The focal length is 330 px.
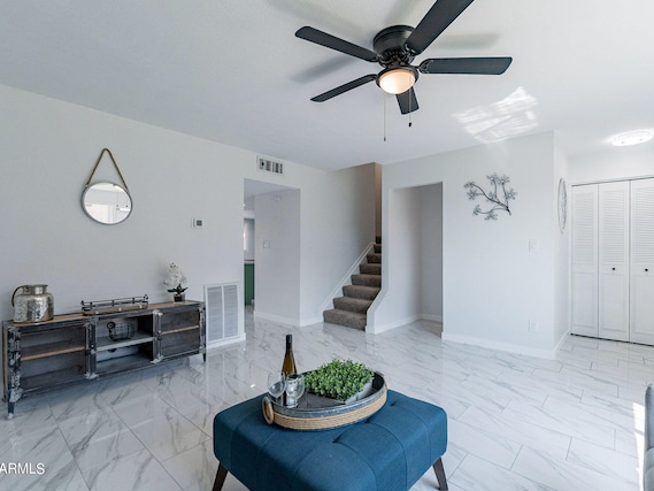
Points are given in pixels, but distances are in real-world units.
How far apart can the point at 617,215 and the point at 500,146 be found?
6.24 ft

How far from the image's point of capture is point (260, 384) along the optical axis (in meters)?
2.98

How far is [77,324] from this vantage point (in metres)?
2.66

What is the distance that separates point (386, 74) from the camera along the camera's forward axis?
79.4 inches

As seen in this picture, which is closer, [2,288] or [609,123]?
[2,288]

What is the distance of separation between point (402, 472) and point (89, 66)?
10.4 ft

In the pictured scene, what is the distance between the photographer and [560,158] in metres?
3.99

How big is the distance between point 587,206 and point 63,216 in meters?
6.11

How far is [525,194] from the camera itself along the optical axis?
379 centimetres

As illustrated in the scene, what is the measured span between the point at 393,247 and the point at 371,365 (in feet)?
6.84

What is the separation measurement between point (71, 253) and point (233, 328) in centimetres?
195

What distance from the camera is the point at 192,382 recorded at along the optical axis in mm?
3043

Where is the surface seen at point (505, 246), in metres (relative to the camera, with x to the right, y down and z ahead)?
(2.14, 0.01, 3.95)

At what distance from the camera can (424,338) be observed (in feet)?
14.9

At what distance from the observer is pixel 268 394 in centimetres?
159

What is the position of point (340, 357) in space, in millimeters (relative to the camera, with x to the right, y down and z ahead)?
(161, 1276, 3786)

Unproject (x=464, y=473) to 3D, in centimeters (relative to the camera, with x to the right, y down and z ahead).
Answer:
(75, 124, 180)

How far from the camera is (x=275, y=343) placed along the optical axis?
4.32 metres

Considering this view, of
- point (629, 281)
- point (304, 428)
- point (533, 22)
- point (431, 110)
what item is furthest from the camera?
point (629, 281)

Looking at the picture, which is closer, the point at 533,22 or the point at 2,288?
the point at 533,22

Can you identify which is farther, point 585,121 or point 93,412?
point 585,121

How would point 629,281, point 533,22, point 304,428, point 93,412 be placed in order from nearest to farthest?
point 304,428 → point 533,22 → point 93,412 → point 629,281

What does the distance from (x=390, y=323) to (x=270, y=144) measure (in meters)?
3.11
